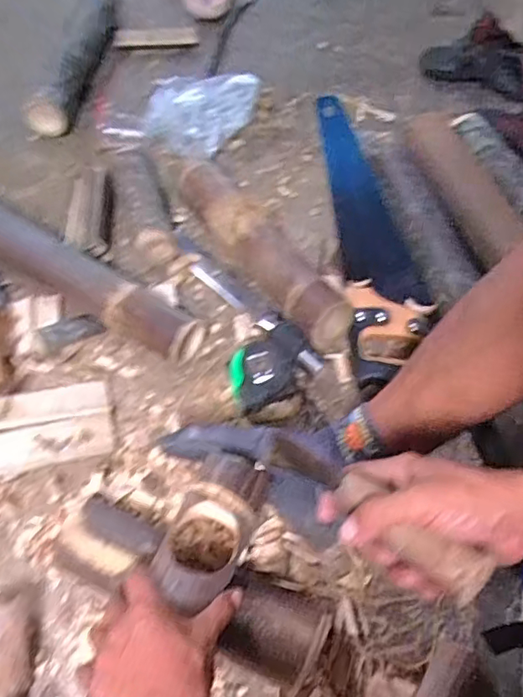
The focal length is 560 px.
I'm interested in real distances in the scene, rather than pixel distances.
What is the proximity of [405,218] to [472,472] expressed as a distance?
485 millimetres

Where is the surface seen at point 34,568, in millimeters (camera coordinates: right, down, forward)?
(-238, 231, 577)

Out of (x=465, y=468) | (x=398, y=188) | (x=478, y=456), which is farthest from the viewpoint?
(x=398, y=188)

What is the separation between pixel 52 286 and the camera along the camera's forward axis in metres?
0.745

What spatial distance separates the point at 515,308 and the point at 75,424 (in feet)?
1.573

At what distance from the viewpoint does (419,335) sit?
27.62 inches

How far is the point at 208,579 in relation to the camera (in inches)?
19.39

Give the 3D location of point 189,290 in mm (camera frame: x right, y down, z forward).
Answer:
(-100, -79, 783)

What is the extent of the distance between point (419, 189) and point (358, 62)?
0.406 meters

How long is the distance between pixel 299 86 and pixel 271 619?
0.963 m

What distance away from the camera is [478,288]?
510mm

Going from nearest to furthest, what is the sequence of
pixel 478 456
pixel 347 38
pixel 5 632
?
pixel 5 632 → pixel 478 456 → pixel 347 38

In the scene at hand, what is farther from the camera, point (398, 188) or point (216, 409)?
point (398, 188)

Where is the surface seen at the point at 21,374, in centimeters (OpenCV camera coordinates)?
(-29.1, 3.2, 68.2)

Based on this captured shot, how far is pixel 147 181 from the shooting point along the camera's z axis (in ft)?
2.726

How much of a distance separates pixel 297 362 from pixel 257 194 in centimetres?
31.7

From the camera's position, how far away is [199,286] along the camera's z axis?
2.573 ft

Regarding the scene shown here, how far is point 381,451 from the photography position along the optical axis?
54.7 cm

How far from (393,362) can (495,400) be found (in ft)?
0.678

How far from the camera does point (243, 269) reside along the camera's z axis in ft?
2.524

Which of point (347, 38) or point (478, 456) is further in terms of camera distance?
point (347, 38)

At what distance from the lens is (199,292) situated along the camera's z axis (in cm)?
78.3
